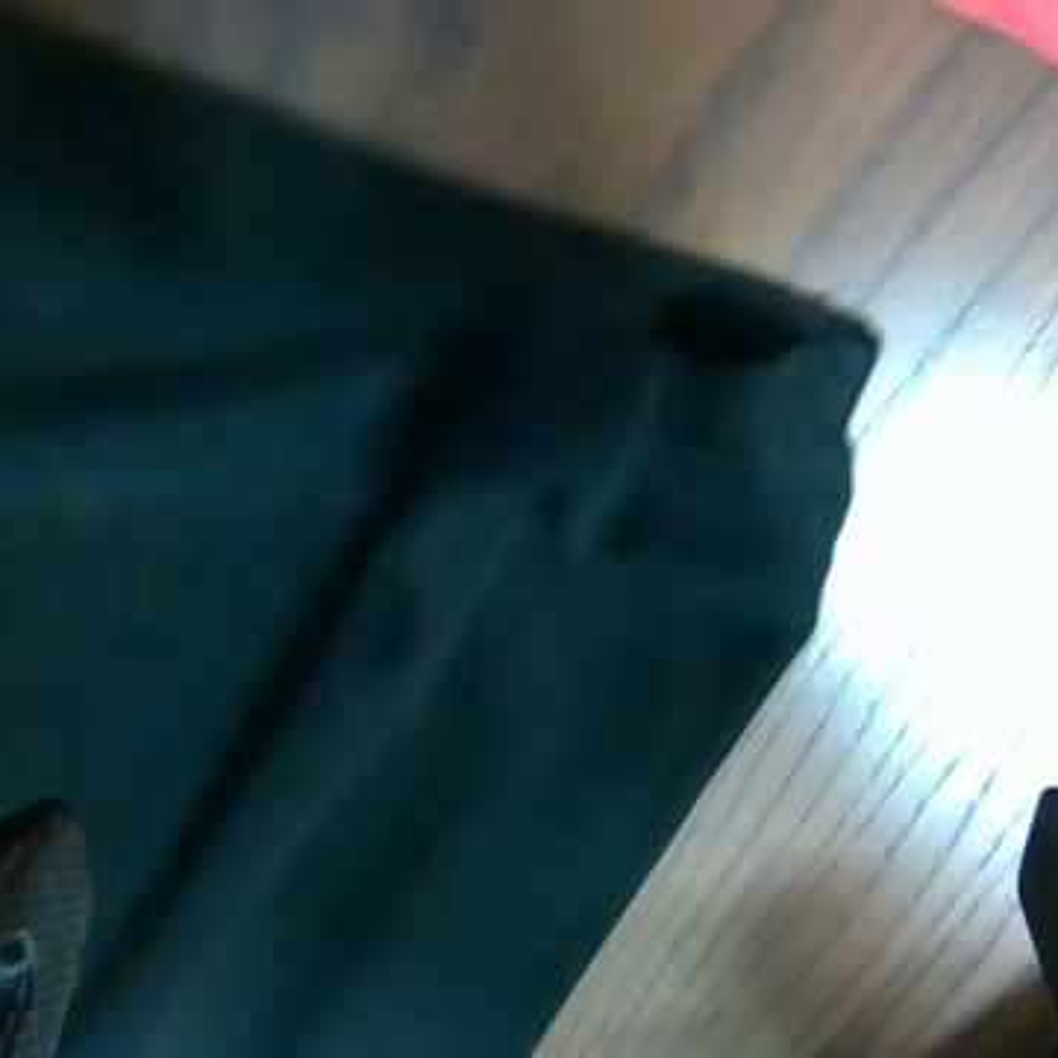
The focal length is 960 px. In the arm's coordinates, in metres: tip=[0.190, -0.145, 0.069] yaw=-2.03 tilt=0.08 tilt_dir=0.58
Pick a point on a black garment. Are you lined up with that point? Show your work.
Black garment: at (233, 495)
Spot straight below the gripper: (579, 550)
Gap right in the image ≈ -0.063 m
Gap up in the image ≈ 0.008 m
Image right, in the arm's axes = (cos(yaw), sin(yaw)) = (cos(-2.03), sin(-2.03)) = (-0.443, -0.896)
Image up, in the arm's axes = (-sin(yaw), cos(yaw)) = (0.896, -0.443)
Move = gap right * image right + gap up * image up = -0.063 * (-0.443, -0.896) + 0.008 * (0.896, -0.443) = (0.035, 0.053) m
Goal = tip + move = (0.190, -0.145) + (0.035, 0.053) = (0.225, -0.092) m
Length of the move = sqrt(0.035^2 + 0.053^2) = 0.064 m
Lined up (within 0.02 m)? 0.064 >= 0.02, so no
